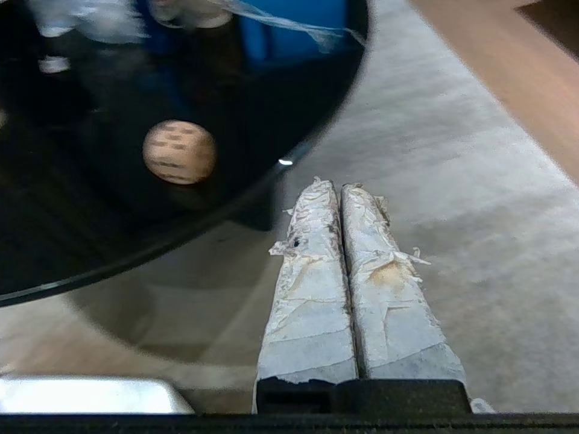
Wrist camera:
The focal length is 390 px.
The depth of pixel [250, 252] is 85.5 centimetres.
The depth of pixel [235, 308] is 78.5 centimetres.
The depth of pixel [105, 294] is 83.3 centimetres.
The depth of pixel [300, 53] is 54.1 centimetres.
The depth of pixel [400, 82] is 112.0 centimetres.
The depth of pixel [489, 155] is 94.8 centimetres.
